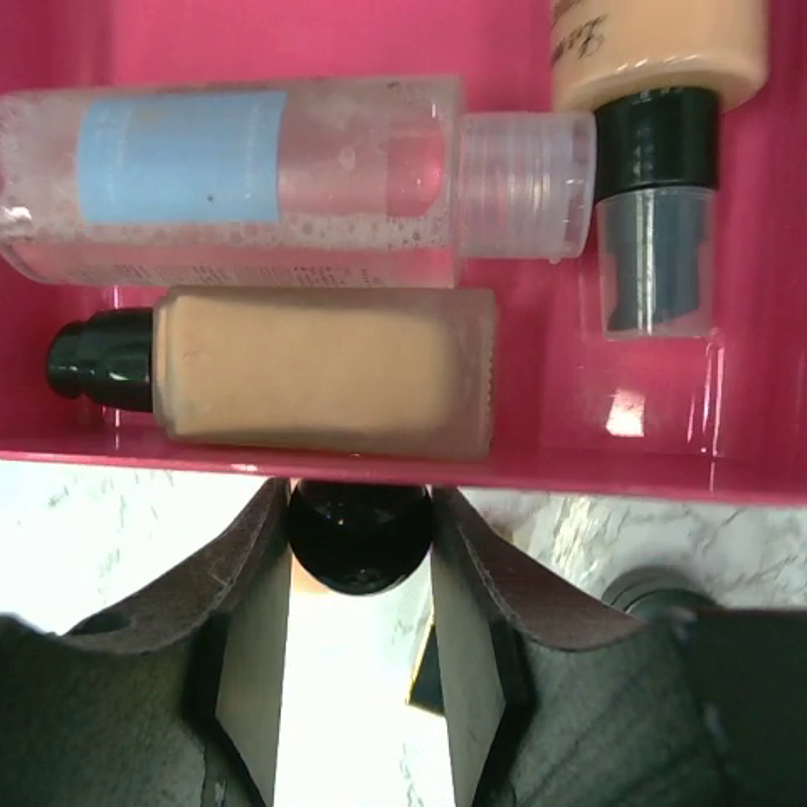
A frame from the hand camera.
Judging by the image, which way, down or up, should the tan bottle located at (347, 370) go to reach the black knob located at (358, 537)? down
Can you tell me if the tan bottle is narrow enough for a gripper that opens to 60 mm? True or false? true
